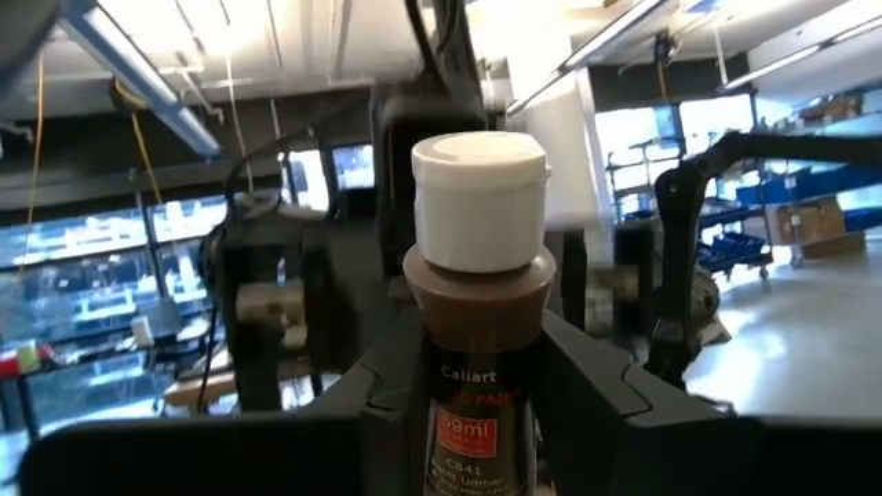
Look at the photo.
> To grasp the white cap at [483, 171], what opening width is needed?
24 millimetres
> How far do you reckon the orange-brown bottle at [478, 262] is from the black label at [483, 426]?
36 millimetres
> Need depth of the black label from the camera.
92 millimetres
